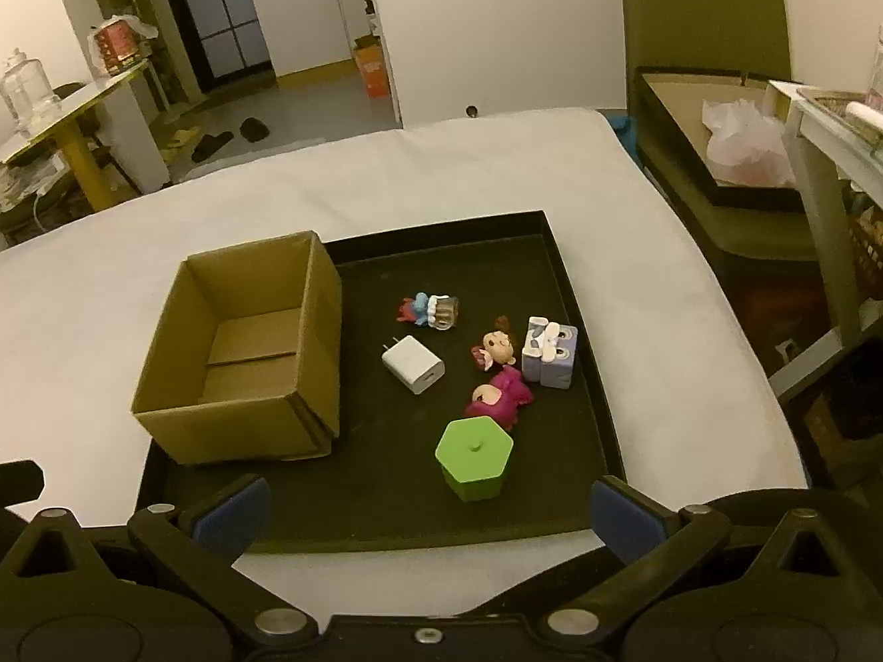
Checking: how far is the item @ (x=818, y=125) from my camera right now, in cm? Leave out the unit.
27.6
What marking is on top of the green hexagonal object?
It has a small round knob in the middle of its plain top.
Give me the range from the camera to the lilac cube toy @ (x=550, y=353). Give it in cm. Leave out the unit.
40.0
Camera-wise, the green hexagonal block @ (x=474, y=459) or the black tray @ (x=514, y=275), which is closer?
green hexagonal block
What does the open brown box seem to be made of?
It seems to be made of cardboard.
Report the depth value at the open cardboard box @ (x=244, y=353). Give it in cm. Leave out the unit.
49.0
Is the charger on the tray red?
No, it's white.
